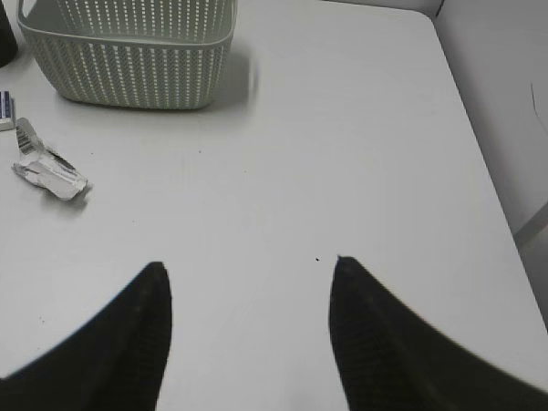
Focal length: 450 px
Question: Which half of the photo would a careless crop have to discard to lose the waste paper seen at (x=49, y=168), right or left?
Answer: Left.

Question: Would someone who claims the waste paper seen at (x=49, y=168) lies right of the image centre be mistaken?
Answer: Yes.

